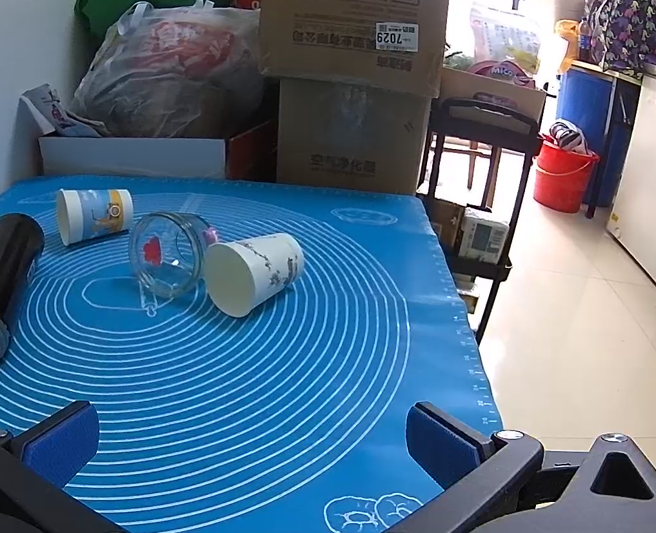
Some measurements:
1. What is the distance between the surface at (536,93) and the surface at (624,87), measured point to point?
Going straight from the surface at (536,93) to the surface at (624,87) covers 167.4 cm.
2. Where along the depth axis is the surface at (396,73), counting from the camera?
The estimated depth of the surface at (396,73) from the camera is 64.2 cm.
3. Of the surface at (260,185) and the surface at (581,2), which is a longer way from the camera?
In terms of distance to the camera, between the surface at (260,185) and the surface at (581,2) the larger belongs to the surface at (581,2).
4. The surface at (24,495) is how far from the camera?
The z-distance from the camera to the surface at (24,495) is 5.9 cm.
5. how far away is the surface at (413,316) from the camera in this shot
The surface at (413,316) appears at a camera distance of 46.7 cm.
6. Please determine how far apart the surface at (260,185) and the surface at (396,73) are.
The surface at (260,185) and the surface at (396,73) are 27.3 cm apart.
